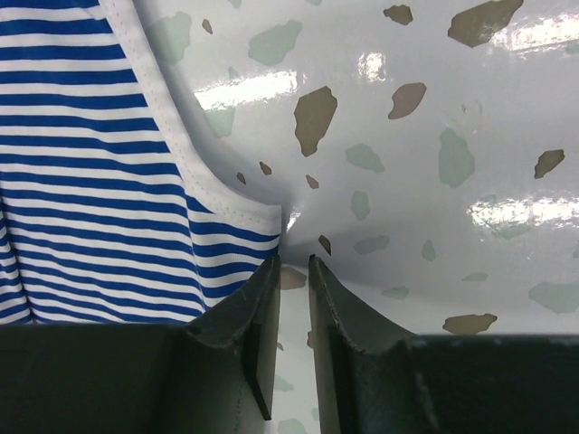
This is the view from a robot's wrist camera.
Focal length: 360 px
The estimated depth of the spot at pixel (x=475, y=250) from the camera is 128 mm.
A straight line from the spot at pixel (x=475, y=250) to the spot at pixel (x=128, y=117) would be 146 mm long.
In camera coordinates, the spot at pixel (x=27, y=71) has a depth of 155 mm.
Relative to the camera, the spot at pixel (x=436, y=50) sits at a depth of 108 mm.
